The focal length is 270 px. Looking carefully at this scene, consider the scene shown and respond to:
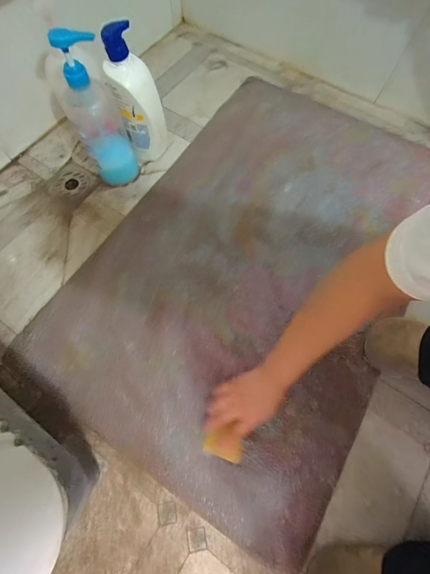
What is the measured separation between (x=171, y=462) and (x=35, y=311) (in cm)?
36.4

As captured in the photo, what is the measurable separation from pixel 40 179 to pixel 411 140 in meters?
0.895

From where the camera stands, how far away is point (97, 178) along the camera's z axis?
609mm

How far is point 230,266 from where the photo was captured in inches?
21.17

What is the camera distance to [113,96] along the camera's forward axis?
1.652ft

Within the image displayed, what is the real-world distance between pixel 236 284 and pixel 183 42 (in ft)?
2.602

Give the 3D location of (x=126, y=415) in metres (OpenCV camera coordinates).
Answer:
(-0.146, 0.211, 0.441)

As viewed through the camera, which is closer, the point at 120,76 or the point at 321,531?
the point at 321,531

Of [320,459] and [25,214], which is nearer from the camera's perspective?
[320,459]

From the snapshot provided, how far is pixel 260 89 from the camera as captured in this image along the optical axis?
725 millimetres

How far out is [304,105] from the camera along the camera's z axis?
0.704 meters

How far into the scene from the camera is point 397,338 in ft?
1.399

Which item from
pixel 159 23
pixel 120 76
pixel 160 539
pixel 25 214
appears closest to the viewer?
pixel 160 539

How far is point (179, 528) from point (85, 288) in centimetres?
42.0

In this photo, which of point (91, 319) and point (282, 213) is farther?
point (282, 213)

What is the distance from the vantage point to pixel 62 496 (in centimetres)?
25.3

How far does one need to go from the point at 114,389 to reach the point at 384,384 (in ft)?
1.514

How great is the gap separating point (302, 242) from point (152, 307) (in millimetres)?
329

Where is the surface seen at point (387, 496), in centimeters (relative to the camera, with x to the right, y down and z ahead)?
(26.1, 31.7, 40.8)

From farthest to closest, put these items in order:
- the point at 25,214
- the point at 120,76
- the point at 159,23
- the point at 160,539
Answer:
the point at 159,23, the point at 25,214, the point at 120,76, the point at 160,539

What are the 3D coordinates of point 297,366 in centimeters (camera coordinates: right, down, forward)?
(12.1, 11.8, 39.7)

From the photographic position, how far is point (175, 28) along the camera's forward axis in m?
0.831

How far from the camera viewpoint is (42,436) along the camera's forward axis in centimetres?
33.0
